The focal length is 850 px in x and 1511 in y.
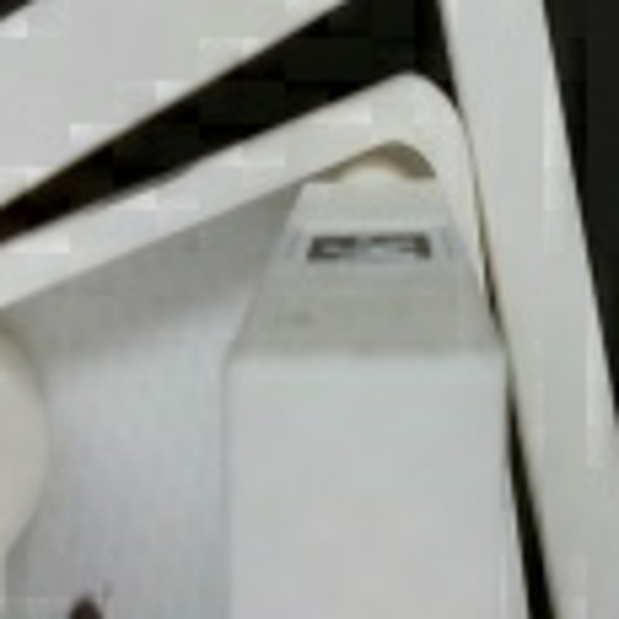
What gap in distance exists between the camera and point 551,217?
0.610ft

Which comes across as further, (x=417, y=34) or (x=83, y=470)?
(x=83, y=470)

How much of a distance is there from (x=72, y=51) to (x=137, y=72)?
14 mm

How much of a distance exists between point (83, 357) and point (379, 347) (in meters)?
0.15

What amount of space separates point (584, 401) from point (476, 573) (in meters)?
0.11

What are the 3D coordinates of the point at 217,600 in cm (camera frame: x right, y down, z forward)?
(-2.3, 4.3, 22.9)

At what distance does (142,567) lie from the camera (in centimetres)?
23.0

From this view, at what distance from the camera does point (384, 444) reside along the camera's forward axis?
9.2 centimetres

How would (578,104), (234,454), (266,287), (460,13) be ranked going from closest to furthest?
(234,454) → (266,287) → (460,13) → (578,104)

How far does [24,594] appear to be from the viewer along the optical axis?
23.3 cm

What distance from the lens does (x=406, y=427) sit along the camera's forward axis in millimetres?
92

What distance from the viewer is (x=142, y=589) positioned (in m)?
0.23

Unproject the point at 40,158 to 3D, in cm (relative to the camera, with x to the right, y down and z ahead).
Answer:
(-5.8, -1.9, 19.4)

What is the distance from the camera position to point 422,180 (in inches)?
7.40

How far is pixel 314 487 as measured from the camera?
0.09 m

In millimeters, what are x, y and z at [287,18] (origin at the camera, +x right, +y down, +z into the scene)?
(-5, -36, 186)

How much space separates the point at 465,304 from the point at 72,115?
0.370 ft

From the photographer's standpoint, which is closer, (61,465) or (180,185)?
(180,185)

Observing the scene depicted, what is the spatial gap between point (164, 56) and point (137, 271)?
0.04 m

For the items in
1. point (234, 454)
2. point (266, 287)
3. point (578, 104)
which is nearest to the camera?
point (234, 454)

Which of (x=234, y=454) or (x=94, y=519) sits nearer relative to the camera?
(x=234, y=454)

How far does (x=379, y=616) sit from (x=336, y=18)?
0.410 ft

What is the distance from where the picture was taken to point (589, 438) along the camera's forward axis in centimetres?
19.1
